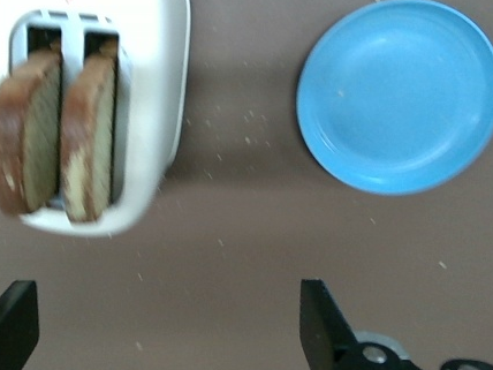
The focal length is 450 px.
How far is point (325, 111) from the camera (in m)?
0.465
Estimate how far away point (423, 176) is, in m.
0.464
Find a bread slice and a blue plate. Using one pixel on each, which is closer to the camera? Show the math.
Bread slice: at (24, 127), depth ≈ 26.4 cm
Blue plate: at (400, 89), depth ≈ 45.7 cm
Comparison: 26.4 < 45.7
Closer: bread slice
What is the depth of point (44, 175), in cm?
30.5
